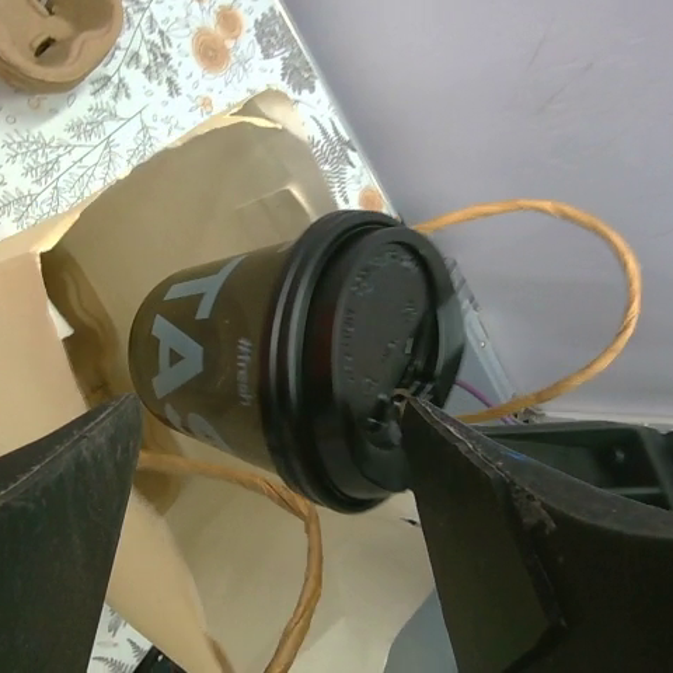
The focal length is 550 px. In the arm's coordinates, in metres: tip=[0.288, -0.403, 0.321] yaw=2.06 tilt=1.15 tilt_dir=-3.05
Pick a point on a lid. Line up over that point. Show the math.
Lid: at (379, 359)
Where the gripper would land: (259, 407)
Gap right in the picture ≈ 0.027 m
Gap up in the picture ≈ 0.014 m
Picture right, in the arm's axes = (cos(yaw), sin(yaw)) = (cos(2.06), sin(2.06)) = (-0.470, 0.883)
Picture up, in the arm's axes = (-sin(yaw), cos(yaw)) = (-0.883, -0.470)
Move = gap right · picture right + gap up · picture up = 0.027 · (-0.470, 0.883) + 0.014 · (-0.883, -0.470) = (-0.025, 0.017) m
Goal = tip + move = (0.288, -0.403) + (-0.025, 0.017) = (0.263, -0.386) m
Length of the move = √((-0.025)² + 0.017²) = 0.030 m
Lined up before moving (within 0.02 m)? 0.030 ≥ 0.02, so no
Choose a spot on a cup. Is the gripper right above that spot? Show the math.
Cup: at (206, 359)
Where the gripper would land: (259, 407)
Gap right in the picture ≈ -0.004 m
Gap up in the picture ≈ 0.014 m
Picture right, in the arm's axes = (cos(yaw), sin(yaw)) = (cos(2.06), sin(2.06)) = (-0.470, 0.883)
Picture up, in the arm's axes = (-sin(yaw), cos(yaw)) = (-0.883, -0.470)
Move = gap right · picture right + gap up · picture up = -0.004 · (-0.470, 0.883) + 0.014 · (-0.883, -0.470) = (-0.010, -0.010) m
Goal = tip + move = (0.288, -0.403) + (-0.010, -0.010) = (0.278, -0.413) m
Length of the move = √((-0.010)² + (-0.010)²) = 0.014 m
Lined up (within 0.02 m)? 0.014 < 0.02, so yes
